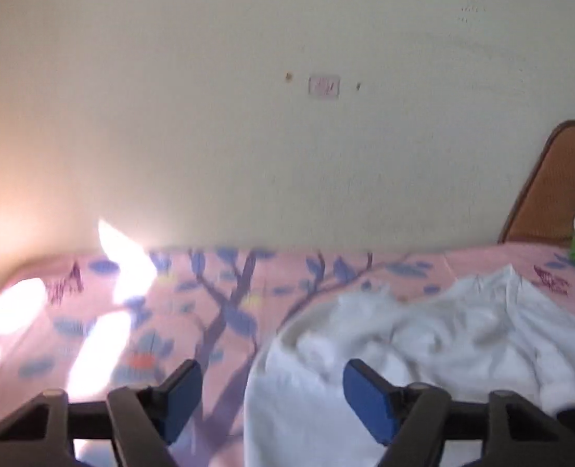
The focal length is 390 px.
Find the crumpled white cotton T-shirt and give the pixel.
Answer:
(423,346)

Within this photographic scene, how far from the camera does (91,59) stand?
1.185 ft

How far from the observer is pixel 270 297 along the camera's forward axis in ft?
1.31

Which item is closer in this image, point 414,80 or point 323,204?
point 414,80

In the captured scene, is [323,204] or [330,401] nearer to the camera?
[330,401]

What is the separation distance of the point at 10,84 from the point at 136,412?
0.46 m

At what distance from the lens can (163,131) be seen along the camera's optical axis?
1.338ft

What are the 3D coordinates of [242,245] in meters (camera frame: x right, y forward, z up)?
(-0.055, 0.473, -0.015)

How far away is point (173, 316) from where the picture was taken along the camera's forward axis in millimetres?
367

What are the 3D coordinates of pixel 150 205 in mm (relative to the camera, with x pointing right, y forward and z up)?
(-163, 442, 36)

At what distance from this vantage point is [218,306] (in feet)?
1.27

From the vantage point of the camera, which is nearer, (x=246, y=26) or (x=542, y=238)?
(x=246, y=26)

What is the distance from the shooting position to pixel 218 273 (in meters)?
0.44

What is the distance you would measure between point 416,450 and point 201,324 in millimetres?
314

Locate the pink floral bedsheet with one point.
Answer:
(174, 305)

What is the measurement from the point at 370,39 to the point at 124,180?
1.052 ft

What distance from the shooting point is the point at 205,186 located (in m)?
0.44

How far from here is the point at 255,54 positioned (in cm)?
38.1

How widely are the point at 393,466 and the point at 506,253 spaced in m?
0.50
